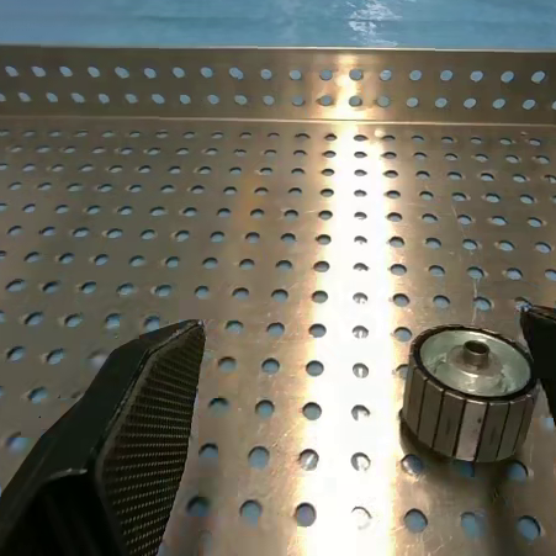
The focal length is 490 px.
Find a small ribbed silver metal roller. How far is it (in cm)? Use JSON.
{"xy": [471, 388], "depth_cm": 13.2}
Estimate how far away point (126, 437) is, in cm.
6.7
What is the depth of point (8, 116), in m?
0.281
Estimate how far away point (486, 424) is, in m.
0.131
